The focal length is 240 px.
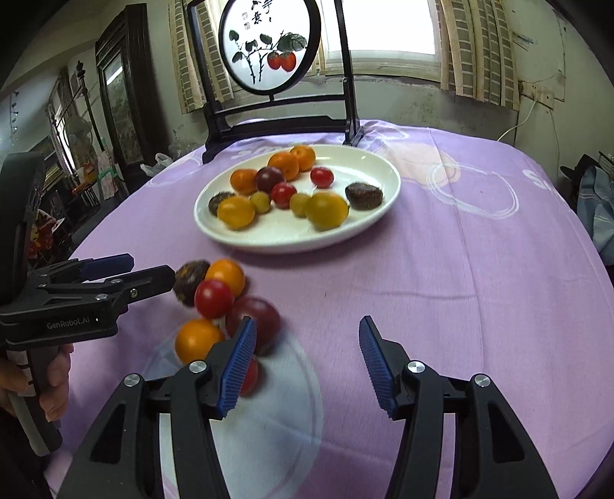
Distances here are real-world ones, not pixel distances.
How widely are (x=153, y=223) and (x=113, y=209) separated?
5.642 feet

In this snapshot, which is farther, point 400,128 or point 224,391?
point 400,128

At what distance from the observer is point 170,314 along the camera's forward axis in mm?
196

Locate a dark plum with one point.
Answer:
(259, 314)

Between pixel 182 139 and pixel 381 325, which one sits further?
pixel 182 139

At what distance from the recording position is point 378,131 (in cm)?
45.7

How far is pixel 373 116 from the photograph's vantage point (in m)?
0.891

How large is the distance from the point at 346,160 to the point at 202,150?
0.427 m

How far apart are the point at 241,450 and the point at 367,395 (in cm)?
9.0

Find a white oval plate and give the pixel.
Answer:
(345, 234)

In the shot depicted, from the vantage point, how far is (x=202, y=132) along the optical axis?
121.4cm

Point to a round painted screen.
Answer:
[269, 48]

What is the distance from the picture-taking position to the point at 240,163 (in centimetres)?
34.8

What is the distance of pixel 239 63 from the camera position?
38.6cm

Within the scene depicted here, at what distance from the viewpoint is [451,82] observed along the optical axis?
0.562 meters

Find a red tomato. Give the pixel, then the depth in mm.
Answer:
(213, 298), 151 mm

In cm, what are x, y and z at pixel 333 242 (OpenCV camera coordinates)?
(2.2, -1.7, 20.1)

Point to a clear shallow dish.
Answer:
[268, 429]

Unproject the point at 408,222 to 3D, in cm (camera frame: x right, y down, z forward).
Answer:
(11.0, -4.3, 24.2)

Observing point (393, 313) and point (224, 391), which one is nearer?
point (224, 391)

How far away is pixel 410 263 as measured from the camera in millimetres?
202

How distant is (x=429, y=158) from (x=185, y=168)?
1.712 feet

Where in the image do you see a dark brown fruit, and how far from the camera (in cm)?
[188,284], 19.2 cm
